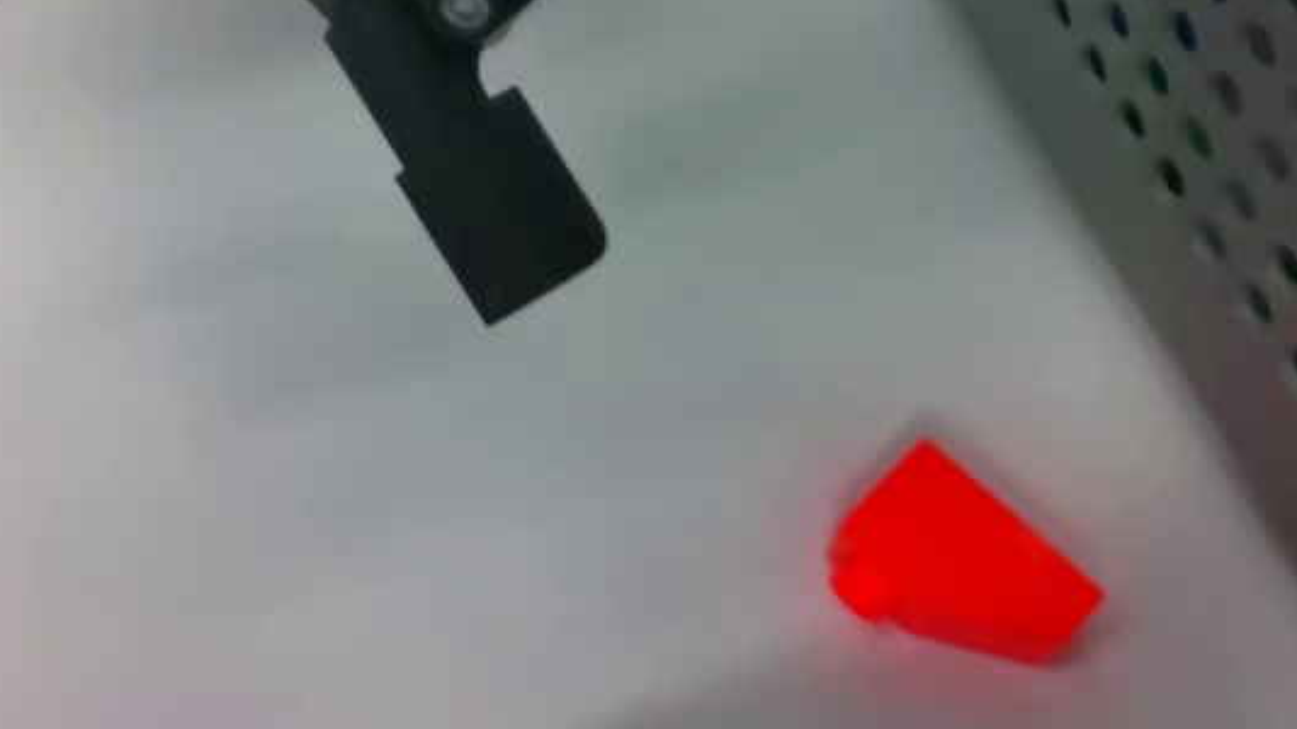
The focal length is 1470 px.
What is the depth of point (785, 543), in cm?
21.3
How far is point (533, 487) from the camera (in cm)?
21.8
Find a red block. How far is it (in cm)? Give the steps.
Pixel: (963, 555)
Edges: (913, 633), (1016, 514)
Apparent size = √((1016 − 913)² + (633 − 514)²) = 157 px
Physical size ≈ 2.2 cm
Distance = focal length × physical size / apparent size = 1470 × 2.2 / 157 = 20.6 cm
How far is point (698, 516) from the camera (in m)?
0.215
